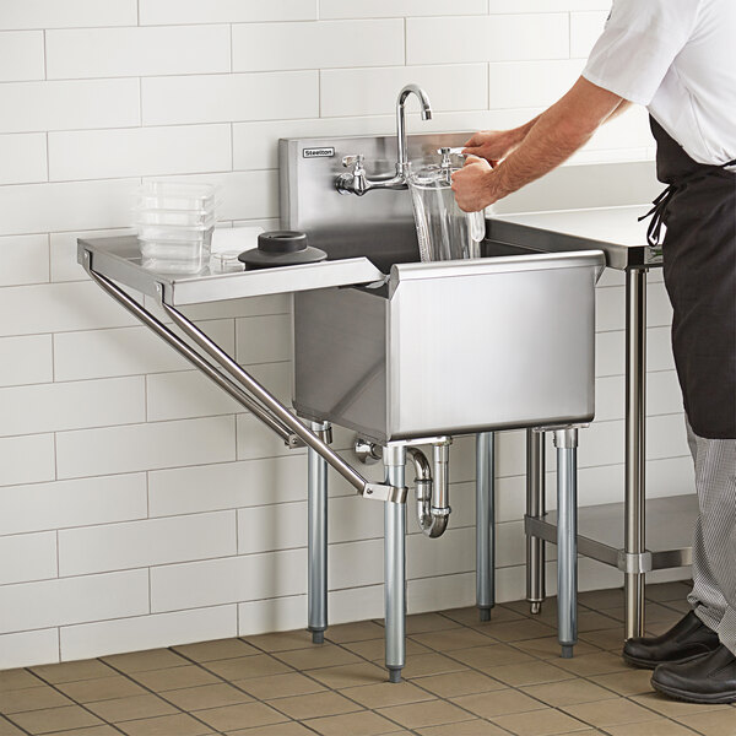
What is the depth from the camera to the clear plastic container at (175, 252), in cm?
515.6
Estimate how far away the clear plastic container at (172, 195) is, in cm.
562.9
